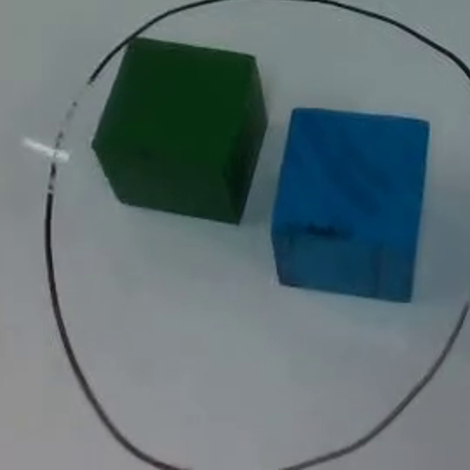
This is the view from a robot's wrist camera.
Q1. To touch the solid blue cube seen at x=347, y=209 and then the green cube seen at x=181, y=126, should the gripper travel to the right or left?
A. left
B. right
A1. A

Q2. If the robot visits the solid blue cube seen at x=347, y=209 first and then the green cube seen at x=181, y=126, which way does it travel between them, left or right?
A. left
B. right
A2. A

